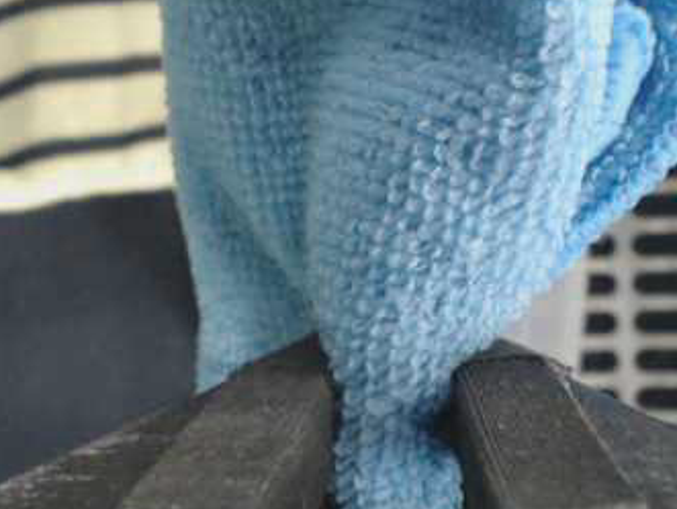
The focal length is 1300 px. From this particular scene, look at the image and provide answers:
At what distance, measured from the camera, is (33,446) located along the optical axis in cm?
35.9

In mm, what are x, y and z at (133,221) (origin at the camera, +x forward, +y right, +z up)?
(340, -52, 8)

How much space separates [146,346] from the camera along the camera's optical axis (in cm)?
36.1

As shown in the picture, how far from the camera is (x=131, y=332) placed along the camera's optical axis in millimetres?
360

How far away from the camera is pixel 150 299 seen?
1.182ft

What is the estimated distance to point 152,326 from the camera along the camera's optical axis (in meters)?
0.360

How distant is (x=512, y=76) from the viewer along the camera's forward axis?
0.121 meters

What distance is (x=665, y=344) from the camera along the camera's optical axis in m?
0.464

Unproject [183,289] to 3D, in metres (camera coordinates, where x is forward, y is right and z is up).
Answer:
(0.360, -0.042, -0.010)

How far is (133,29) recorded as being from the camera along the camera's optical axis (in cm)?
32.7

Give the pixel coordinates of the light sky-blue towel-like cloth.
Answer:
[391,117]
